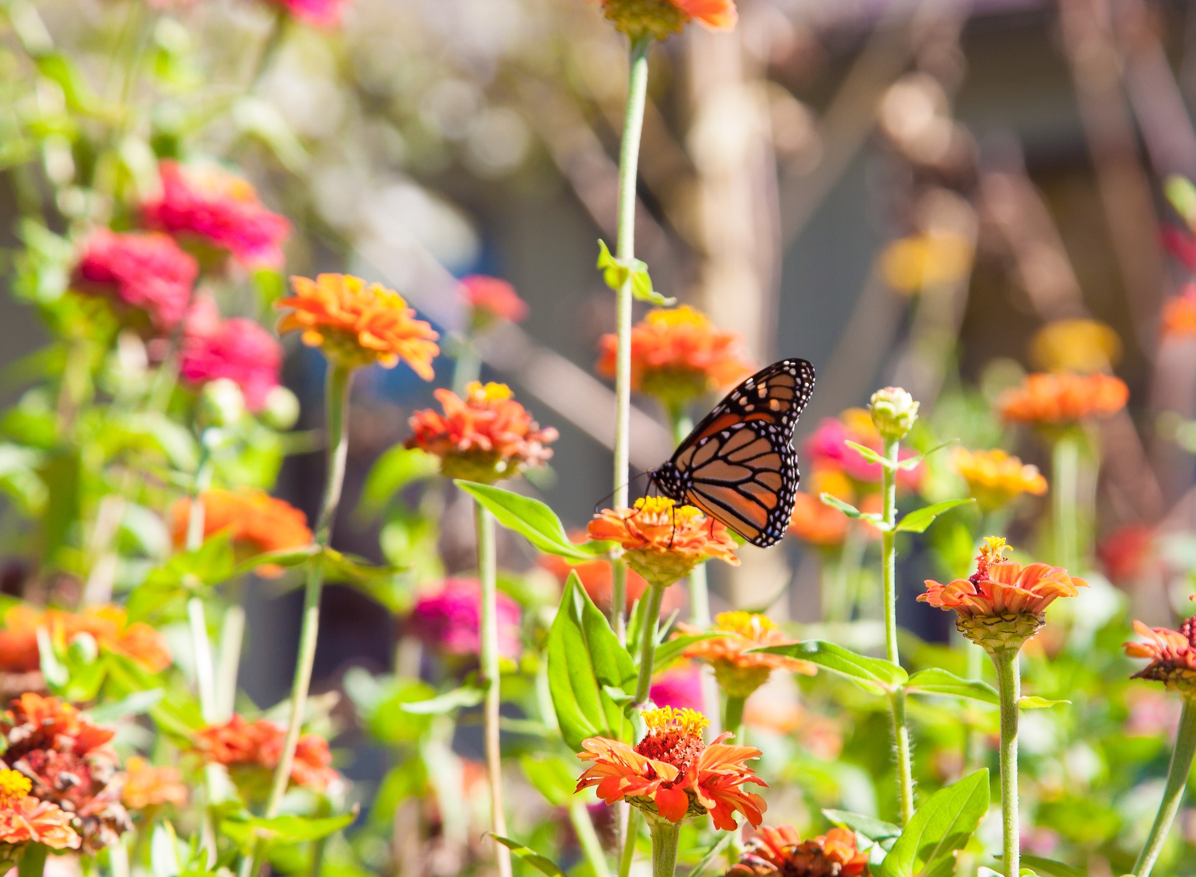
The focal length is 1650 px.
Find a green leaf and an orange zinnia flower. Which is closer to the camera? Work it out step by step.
Green leaf: pixel (586, 670), depth ≈ 43.2 cm
Orange zinnia flower: pixel (674, 772), depth ≈ 38.6 cm
Depths: 38.6 < 43.2
Closer to the camera: orange zinnia flower
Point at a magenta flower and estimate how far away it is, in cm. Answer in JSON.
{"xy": [217, 213], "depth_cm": 68.8}
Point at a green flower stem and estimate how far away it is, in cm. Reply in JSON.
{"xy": [625, 310], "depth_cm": 46.4}
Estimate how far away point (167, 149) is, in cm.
80.9
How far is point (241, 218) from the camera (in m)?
0.689
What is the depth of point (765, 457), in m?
0.583
